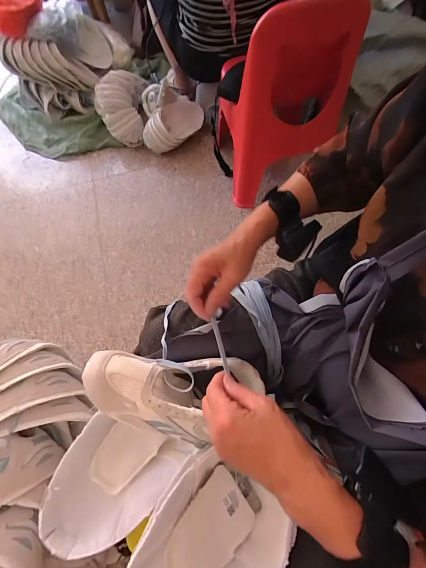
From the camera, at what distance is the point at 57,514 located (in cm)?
34.3

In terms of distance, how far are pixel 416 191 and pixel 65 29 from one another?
162.1 cm

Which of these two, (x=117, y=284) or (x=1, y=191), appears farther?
(x=1, y=191)

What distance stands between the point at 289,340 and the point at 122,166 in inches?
43.74

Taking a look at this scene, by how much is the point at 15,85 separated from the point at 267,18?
4.794 ft

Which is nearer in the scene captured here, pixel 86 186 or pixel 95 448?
pixel 95 448

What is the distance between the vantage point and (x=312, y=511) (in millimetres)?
223

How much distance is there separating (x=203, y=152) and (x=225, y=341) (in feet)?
3.502

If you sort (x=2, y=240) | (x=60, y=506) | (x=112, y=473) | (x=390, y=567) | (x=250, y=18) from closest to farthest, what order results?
(x=390, y=567)
(x=60, y=506)
(x=112, y=473)
(x=250, y=18)
(x=2, y=240)

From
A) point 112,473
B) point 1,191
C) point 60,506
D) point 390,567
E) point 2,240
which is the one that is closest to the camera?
point 390,567

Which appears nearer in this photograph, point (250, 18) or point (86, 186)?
point (250, 18)

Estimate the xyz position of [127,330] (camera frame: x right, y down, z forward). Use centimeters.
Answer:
(-28.1, 15.1, 89.4)

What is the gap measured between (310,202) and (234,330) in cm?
21.4

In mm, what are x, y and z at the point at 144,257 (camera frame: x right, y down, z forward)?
(-252, -95, 996)

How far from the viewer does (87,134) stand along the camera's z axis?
127.8 centimetres

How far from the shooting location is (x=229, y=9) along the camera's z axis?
867 mm

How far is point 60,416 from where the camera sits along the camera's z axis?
0.407 metres

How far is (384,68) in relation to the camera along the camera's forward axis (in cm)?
98.4

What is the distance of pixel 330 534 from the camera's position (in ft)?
0.710

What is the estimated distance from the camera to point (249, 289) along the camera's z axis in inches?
17.57

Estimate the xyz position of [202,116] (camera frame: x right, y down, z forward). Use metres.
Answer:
(-0.050, -0.764, 1.242)

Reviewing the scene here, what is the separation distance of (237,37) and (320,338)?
109.9cm

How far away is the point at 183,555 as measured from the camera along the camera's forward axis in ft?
1.053
